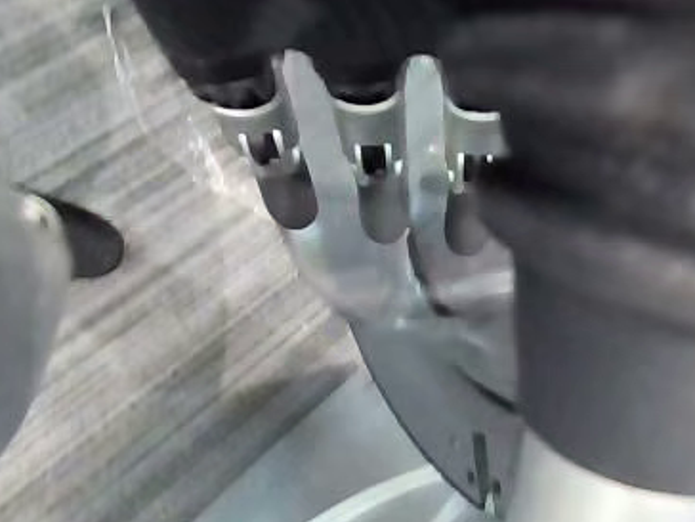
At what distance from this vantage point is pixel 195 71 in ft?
0.30

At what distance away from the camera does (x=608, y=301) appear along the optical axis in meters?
0.06

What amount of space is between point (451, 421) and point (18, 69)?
512 mm

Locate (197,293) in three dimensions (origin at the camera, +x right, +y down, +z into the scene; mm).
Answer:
(-148, 35, 625)

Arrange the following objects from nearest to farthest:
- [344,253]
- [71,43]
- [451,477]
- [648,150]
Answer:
[648,150]
[344,253]
[451,477]
[71,43]

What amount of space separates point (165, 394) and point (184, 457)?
0.223ft

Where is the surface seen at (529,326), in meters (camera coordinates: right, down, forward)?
(0.024, 0.008, 0.073)

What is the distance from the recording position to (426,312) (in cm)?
23.3

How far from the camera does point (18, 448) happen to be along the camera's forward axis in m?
0.56

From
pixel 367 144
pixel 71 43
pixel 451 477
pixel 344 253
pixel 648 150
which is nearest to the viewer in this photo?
pixel 648 150

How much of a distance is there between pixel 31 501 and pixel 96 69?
0.40 m

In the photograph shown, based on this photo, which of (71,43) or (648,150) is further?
(71,43)

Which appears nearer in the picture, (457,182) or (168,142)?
(457,182)

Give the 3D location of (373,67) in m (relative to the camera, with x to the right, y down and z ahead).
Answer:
(0.005, -0.030, 0.098)

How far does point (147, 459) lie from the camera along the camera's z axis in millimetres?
598

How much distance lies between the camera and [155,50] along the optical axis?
0.62 meters

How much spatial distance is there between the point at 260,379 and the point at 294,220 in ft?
1.60

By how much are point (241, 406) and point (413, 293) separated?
450 millimetres

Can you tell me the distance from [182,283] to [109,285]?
0.204 ft

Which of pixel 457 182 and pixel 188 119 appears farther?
pixel 188 119

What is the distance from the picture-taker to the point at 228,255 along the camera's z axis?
63.7 centimetres

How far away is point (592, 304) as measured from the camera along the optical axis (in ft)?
0.21

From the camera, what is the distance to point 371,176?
0.528ft
